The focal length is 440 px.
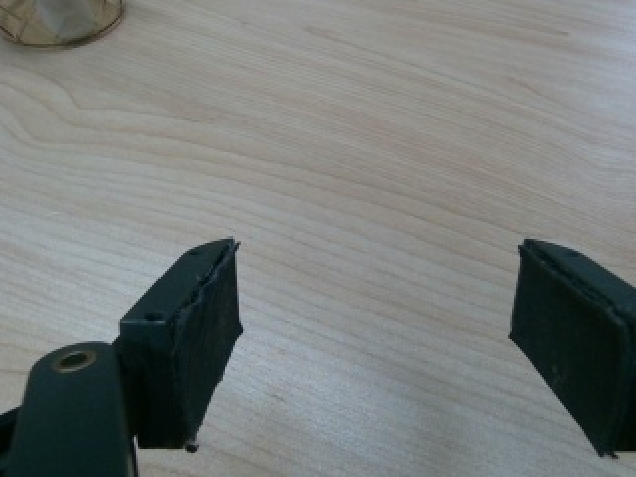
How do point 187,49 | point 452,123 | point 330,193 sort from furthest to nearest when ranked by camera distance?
point 187,49, point 452,123, point 330,193

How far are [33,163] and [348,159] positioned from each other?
0.14m

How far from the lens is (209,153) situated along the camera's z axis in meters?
0.20

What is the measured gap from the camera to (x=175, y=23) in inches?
10.03

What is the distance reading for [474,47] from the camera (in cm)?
23.9

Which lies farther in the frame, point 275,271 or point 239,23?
point 239,23

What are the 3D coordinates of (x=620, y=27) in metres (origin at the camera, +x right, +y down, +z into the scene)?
(0.180, -0.126, 0.249)

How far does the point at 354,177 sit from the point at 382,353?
78mm

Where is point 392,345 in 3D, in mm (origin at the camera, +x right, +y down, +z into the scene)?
(25, 36, 145)

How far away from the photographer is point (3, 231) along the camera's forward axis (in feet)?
0.57

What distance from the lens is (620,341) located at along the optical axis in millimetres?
64

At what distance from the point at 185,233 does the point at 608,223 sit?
0.17m

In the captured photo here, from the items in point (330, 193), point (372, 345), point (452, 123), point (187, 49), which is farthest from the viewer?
point (187, 49)

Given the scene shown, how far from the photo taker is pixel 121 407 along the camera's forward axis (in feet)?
0.19

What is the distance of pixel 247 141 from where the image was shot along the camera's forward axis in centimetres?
20.0

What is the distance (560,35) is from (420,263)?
184mm

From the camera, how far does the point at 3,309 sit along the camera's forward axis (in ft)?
0.51

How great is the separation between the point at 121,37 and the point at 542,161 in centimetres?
23.1

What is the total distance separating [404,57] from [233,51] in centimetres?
9.3

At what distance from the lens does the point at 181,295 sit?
7.5 cm

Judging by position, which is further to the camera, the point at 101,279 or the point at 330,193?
the point at 330,193

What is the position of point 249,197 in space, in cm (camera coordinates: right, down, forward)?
(-2.8, -1.7, 18.2)
